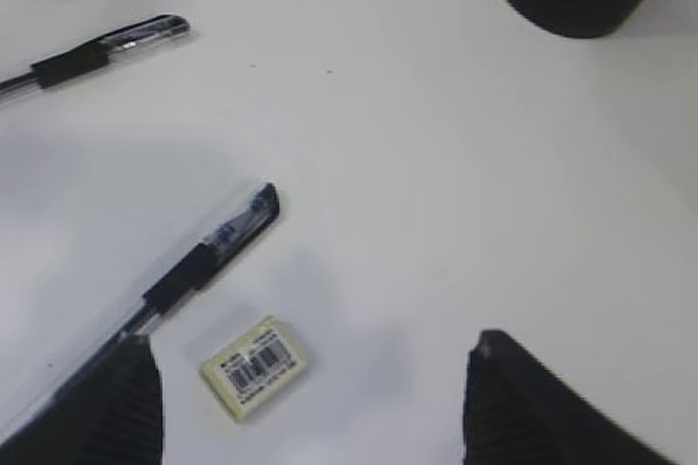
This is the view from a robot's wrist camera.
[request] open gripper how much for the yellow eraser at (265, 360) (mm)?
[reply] 22
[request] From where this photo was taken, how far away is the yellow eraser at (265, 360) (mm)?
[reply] 245
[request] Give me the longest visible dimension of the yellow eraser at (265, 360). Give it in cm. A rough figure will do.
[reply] 3
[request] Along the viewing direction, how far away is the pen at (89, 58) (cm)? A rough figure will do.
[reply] 29
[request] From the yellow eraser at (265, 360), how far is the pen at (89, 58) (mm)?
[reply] 145
